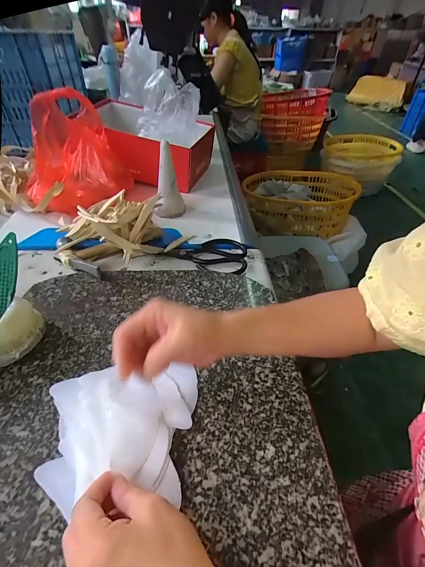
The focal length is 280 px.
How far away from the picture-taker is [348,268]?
1.506m

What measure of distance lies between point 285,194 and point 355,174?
3.961ft

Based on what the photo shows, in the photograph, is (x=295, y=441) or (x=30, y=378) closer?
(x=295, y=441)

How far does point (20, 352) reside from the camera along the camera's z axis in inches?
12.32

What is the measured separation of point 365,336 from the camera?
1.000 ft

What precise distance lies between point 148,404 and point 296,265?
74.4 centimetres

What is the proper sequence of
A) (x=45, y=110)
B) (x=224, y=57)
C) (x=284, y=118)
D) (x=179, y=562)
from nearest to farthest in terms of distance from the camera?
(x=179, y=562)
(x=45, y=110)
(x=224, y=57)
(x=284, y=118)

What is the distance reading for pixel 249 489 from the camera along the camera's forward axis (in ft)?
0.801

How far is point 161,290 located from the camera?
1.388ft

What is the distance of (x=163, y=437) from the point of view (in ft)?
0.863

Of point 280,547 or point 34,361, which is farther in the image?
point 34,361

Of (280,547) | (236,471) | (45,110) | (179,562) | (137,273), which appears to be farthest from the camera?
(45,110)

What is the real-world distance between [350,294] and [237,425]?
0.643 feet

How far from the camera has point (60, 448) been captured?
0.260 meters

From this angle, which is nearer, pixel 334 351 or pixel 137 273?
pixel 334 351

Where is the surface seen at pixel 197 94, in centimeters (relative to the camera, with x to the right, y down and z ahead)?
(-3.4, -43.2, 63.2)

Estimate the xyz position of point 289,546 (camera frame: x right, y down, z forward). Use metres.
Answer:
(0.061, 0.207, 0.218)

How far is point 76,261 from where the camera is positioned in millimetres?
445

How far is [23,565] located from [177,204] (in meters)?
0.554

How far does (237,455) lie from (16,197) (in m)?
0.637

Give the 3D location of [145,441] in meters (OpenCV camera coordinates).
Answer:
(-0.062, 0.148, 0.258)

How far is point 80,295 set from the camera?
40.7cm

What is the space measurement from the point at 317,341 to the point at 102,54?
1.532m
